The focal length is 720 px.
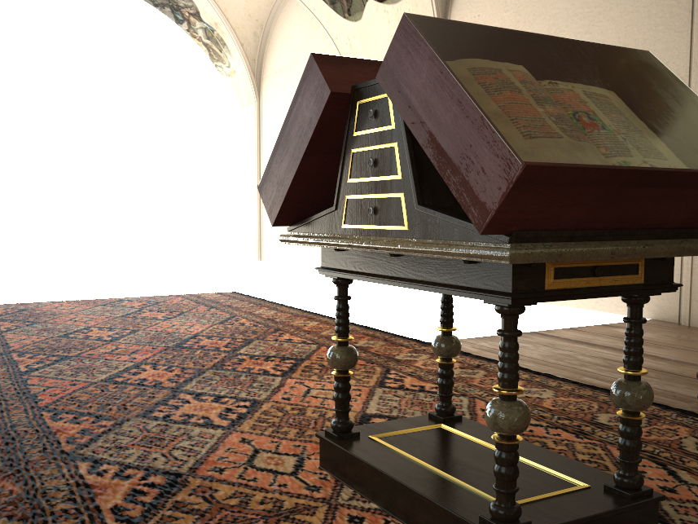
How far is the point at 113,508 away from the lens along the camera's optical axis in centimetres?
305

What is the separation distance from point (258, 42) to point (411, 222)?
667 inches

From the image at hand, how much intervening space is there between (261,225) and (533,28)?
10376 mm

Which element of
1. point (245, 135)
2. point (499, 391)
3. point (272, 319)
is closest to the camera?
point (499, 391)

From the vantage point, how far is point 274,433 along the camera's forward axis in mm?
4147

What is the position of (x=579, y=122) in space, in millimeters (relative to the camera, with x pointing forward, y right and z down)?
(2344, 735, -444)

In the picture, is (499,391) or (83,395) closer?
(499,391)

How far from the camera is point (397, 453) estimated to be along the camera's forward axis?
10.8 ft

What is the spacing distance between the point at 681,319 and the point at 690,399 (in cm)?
385

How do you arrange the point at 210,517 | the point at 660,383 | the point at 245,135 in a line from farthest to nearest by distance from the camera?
the point at 245,135 → the point at 660,383 → the point at 210,517

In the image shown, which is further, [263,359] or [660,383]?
[263,359]

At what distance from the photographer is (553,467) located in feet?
10.3

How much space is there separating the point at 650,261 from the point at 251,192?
17.4 m

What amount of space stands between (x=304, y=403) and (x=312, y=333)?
2.80m

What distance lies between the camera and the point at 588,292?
2524mm

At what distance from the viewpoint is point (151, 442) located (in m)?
3.94

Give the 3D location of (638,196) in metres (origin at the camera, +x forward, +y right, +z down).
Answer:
(2.35, 0.93, -0.21)

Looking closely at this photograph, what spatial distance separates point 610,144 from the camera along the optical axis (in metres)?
2.31

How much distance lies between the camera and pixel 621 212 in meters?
2.38

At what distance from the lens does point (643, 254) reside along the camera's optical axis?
2461 millimetres

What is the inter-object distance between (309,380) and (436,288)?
2.92 meters

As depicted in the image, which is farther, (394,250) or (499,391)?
(394,250)

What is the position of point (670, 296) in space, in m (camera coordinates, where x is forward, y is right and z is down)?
(8.72, 3.82, 0.41)
